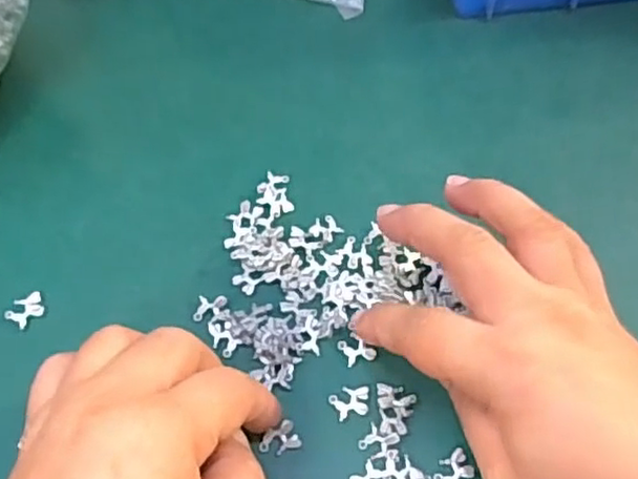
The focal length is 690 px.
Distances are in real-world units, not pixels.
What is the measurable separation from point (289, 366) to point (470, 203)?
98mm

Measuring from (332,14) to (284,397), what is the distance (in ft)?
0.702

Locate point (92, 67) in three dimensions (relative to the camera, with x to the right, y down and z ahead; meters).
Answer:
(-0.120, -0.091, 0.363)

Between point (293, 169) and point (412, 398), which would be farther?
point (293, 169)

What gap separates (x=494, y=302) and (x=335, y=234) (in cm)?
9.8

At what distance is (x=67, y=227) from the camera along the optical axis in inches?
12.44

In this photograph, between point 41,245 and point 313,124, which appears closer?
point 41,245

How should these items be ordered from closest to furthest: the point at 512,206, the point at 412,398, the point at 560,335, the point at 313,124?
the point at 560,335
the point at 512,206
the point at 412,398
the point at 313,124

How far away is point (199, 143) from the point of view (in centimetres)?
34.0

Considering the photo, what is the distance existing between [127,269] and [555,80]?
0.235 m

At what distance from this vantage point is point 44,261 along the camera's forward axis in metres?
0.307

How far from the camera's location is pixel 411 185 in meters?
0.325

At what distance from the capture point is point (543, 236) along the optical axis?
0.242 metres

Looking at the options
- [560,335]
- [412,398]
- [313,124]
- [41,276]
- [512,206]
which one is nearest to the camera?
[560,335]

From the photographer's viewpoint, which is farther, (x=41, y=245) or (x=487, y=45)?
(x=487, y=45)

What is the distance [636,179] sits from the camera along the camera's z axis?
326 millimetres

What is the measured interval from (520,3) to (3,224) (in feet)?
0.936

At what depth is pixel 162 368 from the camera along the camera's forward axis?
225 millimetres

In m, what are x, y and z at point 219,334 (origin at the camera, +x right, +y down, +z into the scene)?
(-0.042, 0.040, 0.289)

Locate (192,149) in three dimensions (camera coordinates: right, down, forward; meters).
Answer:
(-0.062, -0.044, 0.337)

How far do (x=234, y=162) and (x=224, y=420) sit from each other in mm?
150

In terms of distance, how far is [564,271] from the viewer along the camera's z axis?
241mm

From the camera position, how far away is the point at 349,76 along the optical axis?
1.180 ft
